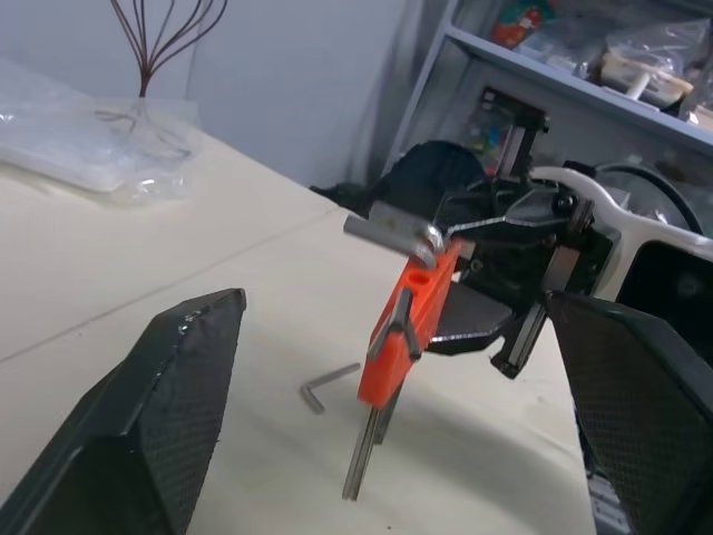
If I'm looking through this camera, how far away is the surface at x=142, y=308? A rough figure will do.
13 in
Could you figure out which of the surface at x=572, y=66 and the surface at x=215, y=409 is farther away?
the surface at x=572, y=66
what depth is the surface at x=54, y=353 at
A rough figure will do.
11 in
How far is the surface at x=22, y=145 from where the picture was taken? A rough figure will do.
17 in
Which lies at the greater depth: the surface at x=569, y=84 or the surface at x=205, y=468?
the surface at x=569, y=84
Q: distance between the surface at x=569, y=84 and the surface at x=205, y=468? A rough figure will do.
52 in
